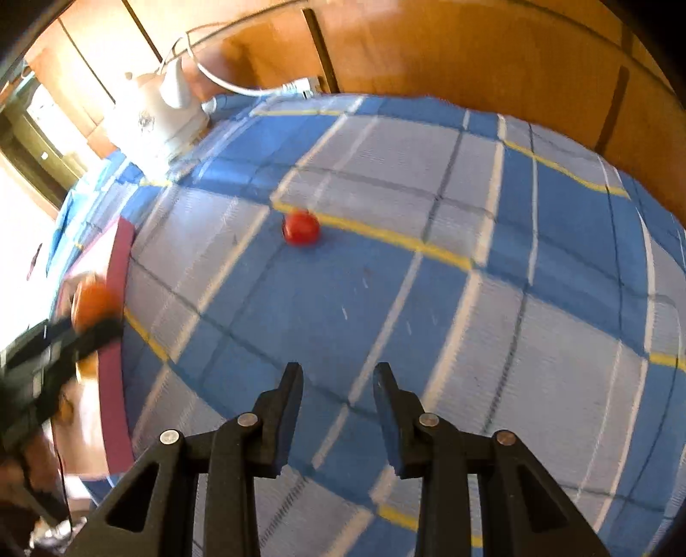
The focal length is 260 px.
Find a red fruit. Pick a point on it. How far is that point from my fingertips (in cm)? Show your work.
Where the fingertips would meet: at (339, 371), depth ≈ 12.9 cm
Red fruit: at (301, 228), depth ≈ 17.4 cm
Ahead = object depth - fingertip depth = 17.4 - 12.9 = 4.5 cm
Right of the fingertips ≈ -2.5 cm
Down from the fingertips ≈ -8.5 cm
Total distance = √(ahead² + right² + down²) = √(4.5² + (-2.5)² + (-8.5)²) = 9.9 cm
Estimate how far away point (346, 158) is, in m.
0.218
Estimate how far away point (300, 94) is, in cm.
31.2
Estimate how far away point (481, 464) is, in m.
0.061
